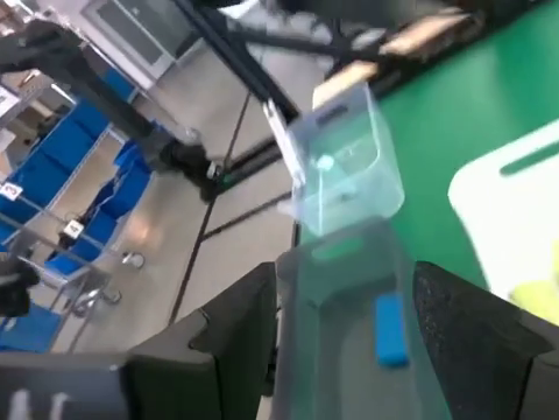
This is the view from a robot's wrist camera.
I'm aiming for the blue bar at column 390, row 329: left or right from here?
For the blue bar at column 390, row 329, it's right.
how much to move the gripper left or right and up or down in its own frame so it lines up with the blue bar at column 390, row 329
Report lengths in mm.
Go 67 mm right and 166 mm down.
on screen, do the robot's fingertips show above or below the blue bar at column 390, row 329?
In the image, the robot's fingertips are above the blue bar at column 390, row 329.
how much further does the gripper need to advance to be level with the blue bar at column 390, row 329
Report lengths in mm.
About 193 mm along the axis.
